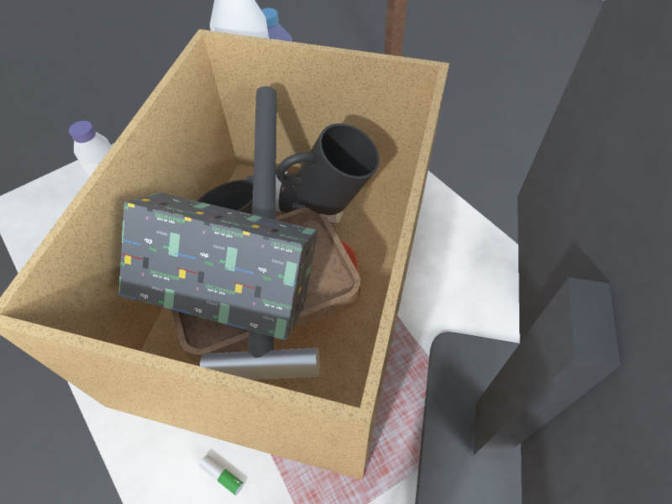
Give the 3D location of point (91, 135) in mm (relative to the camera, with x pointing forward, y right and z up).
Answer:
(653, -333, 159)

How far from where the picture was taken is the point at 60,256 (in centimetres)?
41.6

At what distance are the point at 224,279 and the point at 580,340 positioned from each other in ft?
0.972

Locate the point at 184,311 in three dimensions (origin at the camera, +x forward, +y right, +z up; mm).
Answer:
(461, -146, -57)

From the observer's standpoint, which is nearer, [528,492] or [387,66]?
[528,492]

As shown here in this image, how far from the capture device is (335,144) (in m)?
0.566

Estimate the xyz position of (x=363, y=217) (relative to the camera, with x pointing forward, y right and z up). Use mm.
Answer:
(685, 39, 49)

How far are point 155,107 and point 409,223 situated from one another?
0.303 m

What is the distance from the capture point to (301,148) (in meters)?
0.685

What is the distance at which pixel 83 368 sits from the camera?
40.3cm

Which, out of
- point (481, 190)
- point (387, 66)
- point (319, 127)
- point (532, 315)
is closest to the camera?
point (532, 315)

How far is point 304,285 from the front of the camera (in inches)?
18.73

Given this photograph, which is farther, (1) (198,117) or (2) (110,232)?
(1) (198,117)

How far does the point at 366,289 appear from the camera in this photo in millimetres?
619

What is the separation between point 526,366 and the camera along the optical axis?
366mm

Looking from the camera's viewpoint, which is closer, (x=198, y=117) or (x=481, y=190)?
(x=198, y=117)

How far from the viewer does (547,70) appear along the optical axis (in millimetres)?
2253

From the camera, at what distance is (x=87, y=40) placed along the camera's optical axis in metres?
2.479

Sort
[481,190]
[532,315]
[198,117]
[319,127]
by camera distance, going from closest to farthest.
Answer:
[532,315]
[198,117]
[319,127]
[481,190]

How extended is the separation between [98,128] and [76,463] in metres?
1.406

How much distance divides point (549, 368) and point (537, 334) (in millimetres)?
41

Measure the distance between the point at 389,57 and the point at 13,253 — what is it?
1.880 feet

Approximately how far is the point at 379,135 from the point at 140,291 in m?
0.352
